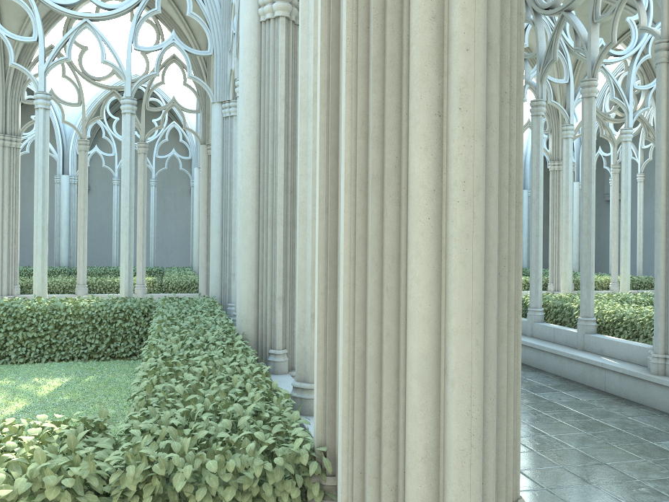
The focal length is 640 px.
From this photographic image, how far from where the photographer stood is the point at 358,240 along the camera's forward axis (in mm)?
2246

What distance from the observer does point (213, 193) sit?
10.4 meters

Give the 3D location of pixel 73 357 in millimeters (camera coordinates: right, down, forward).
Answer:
(-3685, 1503, 9013)

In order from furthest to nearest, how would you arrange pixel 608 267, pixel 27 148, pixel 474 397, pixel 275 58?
1. pixel 608 267
2. pixel 27 148
3. pixel 275 58
4. pixel 474 397

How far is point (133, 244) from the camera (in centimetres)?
1018

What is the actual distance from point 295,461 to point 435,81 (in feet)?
5.30

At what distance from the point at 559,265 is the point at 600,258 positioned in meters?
12.3

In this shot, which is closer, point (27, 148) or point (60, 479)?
point (60, 479)

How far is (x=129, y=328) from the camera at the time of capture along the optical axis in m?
9.14

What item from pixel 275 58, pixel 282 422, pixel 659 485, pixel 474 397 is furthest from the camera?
pixel 275 58

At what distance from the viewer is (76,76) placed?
14243mm

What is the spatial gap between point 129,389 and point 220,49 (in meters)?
5.78

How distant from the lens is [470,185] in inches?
81.2

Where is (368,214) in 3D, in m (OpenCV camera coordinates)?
(0.12, -0.13, 2.23)

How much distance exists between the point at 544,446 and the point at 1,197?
1238 cm

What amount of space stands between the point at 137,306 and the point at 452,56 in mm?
7992

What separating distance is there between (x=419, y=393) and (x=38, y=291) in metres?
9.04

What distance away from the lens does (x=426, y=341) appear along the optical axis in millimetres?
2131

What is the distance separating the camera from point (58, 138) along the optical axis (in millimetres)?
21946

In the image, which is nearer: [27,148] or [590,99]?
[590,99]

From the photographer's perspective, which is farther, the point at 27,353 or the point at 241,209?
the point at 27,353

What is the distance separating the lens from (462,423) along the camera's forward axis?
2070 millimetres

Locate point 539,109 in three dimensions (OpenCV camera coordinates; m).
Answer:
(3.19, -2.19, 9.96)
